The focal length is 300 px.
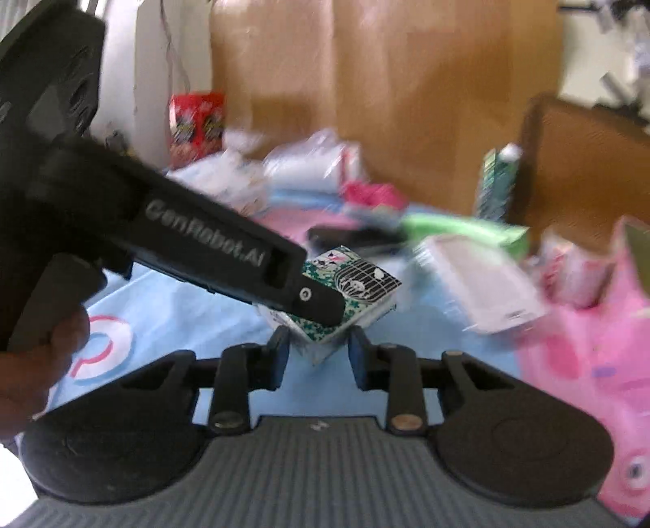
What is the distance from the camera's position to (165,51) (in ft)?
2.00

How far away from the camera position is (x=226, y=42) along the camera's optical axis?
0.57m

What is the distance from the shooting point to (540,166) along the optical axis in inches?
14.25

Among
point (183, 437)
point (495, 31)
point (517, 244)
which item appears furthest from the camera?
point (495, 31)

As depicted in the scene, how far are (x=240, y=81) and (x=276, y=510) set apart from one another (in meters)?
0.76

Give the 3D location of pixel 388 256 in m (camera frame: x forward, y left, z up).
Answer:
(0.265, -0.064, 0.004)

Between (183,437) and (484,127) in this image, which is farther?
(484,127)

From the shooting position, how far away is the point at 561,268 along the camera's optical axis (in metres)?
0.21

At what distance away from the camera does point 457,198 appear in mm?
478

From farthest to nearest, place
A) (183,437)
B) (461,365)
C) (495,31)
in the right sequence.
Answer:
(495,31), (461,365), (183,437)

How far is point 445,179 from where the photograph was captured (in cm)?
47.8

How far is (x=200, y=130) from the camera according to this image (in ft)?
1.70

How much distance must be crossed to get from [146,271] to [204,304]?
3.61 inches

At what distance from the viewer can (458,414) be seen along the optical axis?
54 mm

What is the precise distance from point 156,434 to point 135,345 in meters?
0.17

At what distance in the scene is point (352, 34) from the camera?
1.447 ft

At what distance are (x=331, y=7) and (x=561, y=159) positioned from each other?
49.1 centimetres

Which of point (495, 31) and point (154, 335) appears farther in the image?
point (495, 31)

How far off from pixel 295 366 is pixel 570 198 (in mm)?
474

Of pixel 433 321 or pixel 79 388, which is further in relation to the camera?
pixel 433 321

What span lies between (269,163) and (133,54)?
0.56 meters

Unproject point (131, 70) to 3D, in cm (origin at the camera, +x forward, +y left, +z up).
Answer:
(57.3, 49.5, 51.1)

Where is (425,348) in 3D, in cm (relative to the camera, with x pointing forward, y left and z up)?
(18.6, -7.2, -5.8)
